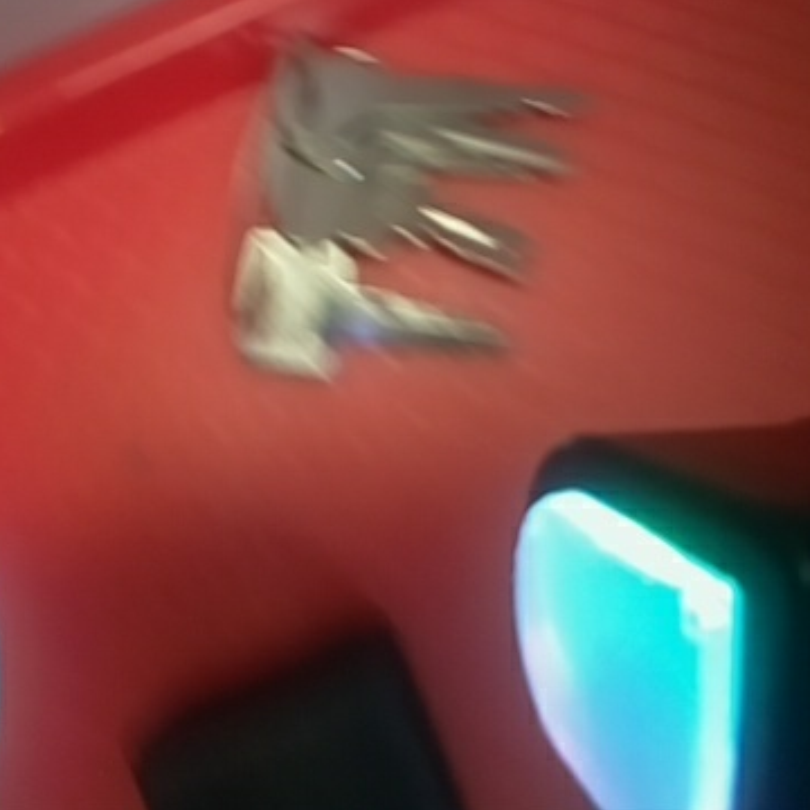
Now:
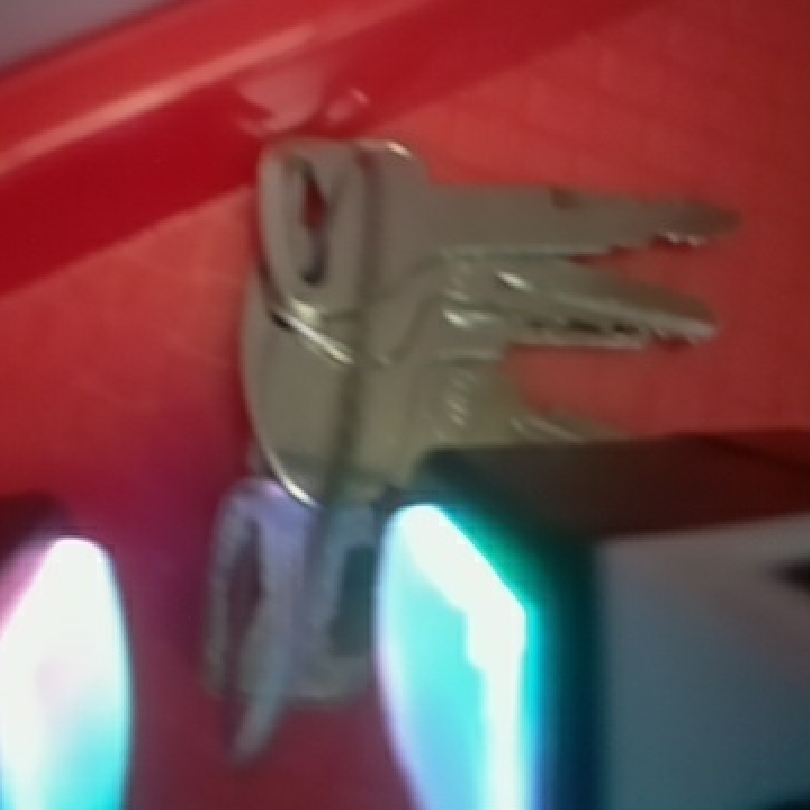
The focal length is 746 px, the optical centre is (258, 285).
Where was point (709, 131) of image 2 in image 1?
[583, 49]
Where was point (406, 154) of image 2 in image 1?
[372, 64]
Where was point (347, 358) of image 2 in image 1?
[329, 180]
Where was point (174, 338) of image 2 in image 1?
[232, 172]
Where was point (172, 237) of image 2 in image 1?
[232, 116]
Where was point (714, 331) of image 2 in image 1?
[577, 176]
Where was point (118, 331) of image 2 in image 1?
[200, 168]
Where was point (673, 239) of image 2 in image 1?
[549, 116]
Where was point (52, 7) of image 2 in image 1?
out of view
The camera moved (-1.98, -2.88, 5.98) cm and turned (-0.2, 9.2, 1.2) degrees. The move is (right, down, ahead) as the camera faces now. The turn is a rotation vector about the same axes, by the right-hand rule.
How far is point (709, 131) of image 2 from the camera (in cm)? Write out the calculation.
Match in image 1: (583, 49)
Lens distortion: too large to triangulate
Estimated depth: about 9.6 cm
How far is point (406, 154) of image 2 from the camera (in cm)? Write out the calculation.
Match in image 1: (372, 64)
Lens distortion: small
With the camera's turn undone = (372, 64) rotated by (0.2, -9.2, -1.2) degrees = (247, 63)
Disparity in x = 247 - 406 = -159 px
Pixels from centre = 247 - 258 = -11 px
Depth = (focal length * move right - pixels from centre * move ahead) / disparity = (746 * (-1.98) - (-11) * 5.98) / (-159) = (-1477.08 - (-65.78)) / (-159) = -1411.3 / (-159) = 8.9 cm
